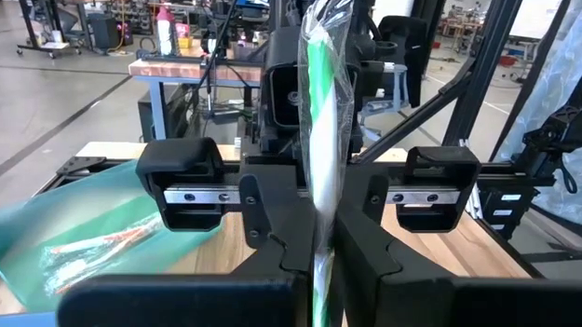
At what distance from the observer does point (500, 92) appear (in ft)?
14.727

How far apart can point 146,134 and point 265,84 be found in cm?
209.5

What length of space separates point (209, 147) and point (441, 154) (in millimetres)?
130

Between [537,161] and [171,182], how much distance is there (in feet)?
2.592

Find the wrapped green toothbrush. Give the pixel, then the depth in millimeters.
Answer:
(323, 135), 90 millimeters

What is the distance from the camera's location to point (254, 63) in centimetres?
160.6

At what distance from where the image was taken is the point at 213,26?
4.857ft

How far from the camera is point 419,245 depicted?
475mm

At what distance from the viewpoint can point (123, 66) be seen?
480.9 cm

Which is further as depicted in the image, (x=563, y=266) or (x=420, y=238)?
(x=563, y=266)

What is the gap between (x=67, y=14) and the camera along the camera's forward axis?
484.0cm

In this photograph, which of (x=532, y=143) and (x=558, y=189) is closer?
(x=532, y=143)

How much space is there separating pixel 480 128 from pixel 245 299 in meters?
3.643

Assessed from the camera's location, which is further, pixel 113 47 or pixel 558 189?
pixel 113 47

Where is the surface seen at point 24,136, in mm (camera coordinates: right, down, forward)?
(-2285, -231, 2591)

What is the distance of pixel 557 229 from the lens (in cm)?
192.2

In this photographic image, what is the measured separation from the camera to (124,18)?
16.280ft

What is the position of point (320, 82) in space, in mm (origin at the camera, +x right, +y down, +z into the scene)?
(9, -23, 86)
